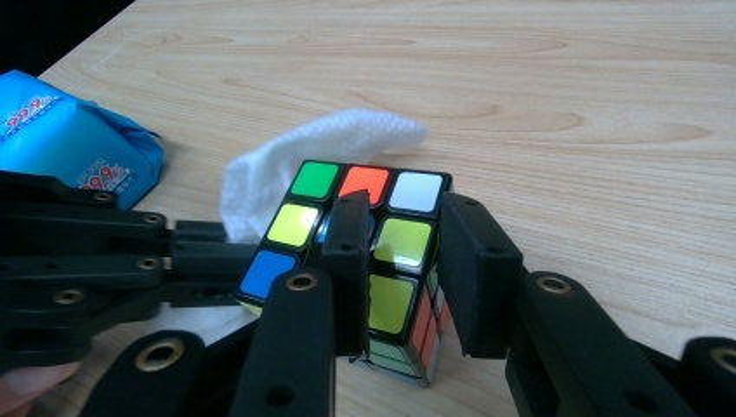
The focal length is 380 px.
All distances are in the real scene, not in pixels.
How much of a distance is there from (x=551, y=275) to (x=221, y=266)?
0.10 m

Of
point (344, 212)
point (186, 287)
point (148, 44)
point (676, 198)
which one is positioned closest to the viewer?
point (344, 212)

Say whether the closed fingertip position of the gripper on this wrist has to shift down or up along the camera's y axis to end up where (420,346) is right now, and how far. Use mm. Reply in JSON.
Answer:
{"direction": "down", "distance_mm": 27}

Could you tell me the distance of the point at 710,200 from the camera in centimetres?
15.1

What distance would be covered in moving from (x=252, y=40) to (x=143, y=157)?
0.520 ft

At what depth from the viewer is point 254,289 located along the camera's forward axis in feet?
0.31

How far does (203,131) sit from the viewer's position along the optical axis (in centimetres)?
27.0

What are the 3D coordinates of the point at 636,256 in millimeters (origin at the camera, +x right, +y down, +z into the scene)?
(105, 19, 146)

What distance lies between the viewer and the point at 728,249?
139mm

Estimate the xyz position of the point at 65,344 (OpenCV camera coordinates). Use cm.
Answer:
(-8.1, 3.7, 10.0)

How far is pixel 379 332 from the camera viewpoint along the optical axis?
82 mm

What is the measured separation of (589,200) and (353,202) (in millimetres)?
124

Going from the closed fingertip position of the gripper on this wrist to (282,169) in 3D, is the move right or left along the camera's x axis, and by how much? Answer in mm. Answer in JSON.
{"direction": "left", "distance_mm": 40}

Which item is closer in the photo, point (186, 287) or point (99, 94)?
point (186, 287)

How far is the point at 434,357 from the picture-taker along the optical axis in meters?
0.14

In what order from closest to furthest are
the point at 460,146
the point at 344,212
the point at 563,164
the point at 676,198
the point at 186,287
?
1. the point at 344,212
2. the point at 186,287
3. the point at 676,198
4. the point at 563,164
5. the point at 460,146

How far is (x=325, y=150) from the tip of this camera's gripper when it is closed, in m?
0.05

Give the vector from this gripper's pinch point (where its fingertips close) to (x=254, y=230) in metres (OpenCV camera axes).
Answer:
(-0.049, 0.001, 0.022)

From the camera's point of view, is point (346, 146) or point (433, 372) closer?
point (433, 372)

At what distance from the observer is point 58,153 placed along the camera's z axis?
19.7cm

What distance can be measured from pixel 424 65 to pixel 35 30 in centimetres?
55.2

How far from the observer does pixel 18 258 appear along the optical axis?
0.10m

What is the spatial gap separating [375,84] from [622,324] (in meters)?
0.19

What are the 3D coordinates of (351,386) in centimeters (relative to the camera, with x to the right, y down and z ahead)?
(-0.6, 6.9, 14.5)

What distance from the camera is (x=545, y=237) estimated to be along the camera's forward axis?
16.0 centimetres

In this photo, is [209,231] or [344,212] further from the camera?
[209,231]

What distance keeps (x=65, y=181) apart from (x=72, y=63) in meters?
0.30
